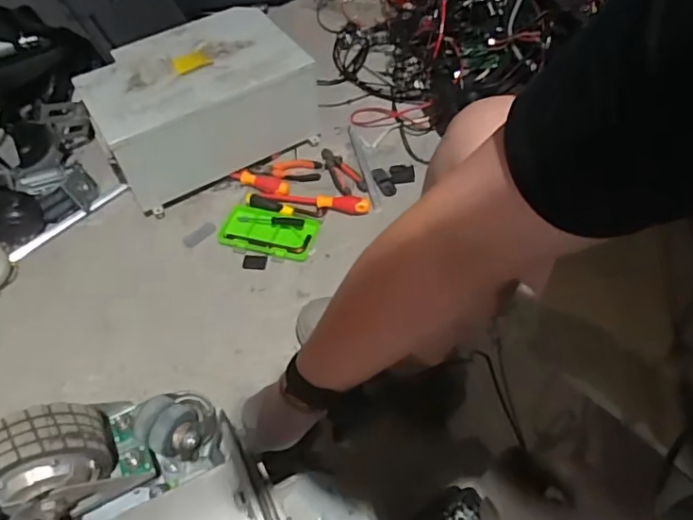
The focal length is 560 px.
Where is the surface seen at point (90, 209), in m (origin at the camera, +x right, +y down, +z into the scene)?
(-0.540, -0.105, 1.202)

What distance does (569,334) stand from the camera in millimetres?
527

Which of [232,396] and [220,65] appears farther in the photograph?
[220,65]

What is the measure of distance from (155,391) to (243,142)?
534mm

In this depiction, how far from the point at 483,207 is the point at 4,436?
48.7 centimetres

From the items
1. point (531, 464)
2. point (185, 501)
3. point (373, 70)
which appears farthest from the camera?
point (373, 70)

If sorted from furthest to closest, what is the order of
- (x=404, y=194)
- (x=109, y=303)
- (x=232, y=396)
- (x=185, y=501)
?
(x=404, y=194)
(x=109, y=303)
(x=232, y=396)
(x=185, y=501)

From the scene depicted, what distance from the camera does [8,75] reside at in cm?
125.4

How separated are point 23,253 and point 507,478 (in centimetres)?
113.4

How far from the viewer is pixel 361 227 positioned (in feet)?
3.743

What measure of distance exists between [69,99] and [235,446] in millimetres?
1116

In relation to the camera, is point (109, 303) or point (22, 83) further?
point (22, 83)

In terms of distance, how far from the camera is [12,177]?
117.9 centimetres

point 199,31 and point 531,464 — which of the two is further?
point 199,31

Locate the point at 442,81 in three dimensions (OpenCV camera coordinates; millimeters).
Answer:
(226, -419, 1325)

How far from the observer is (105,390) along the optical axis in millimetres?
926

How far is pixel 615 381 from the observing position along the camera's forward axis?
511mm

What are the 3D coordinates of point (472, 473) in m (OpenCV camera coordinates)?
(0.189, 0.319, 0.841)

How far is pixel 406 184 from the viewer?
1198 millimetres

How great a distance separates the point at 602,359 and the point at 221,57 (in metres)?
0.960

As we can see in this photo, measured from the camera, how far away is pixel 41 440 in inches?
21.14

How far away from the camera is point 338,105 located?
1.369m

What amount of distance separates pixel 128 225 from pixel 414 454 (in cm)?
73.1
